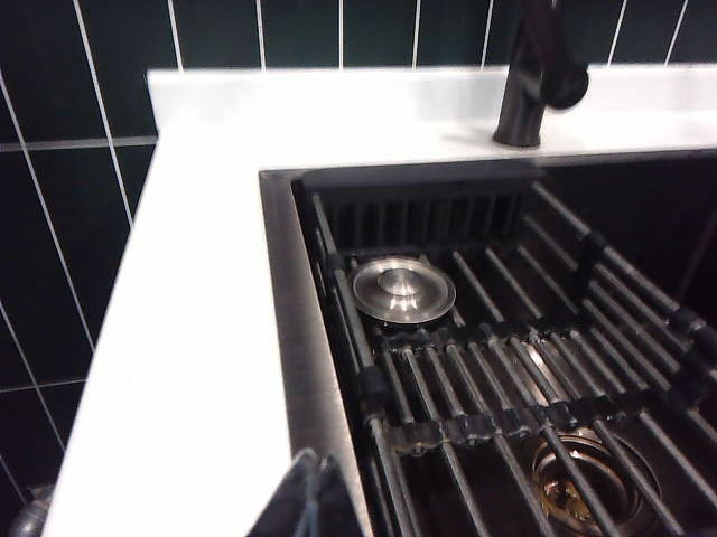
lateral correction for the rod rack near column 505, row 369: right
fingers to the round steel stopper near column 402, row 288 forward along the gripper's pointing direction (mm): 267
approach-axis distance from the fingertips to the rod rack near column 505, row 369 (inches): 8.0
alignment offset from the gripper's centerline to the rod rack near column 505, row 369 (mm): right: 100 and down: 145
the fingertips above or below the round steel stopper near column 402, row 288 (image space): below
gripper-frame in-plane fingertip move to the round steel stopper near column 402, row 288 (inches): right: 1.3 and down: 4.7
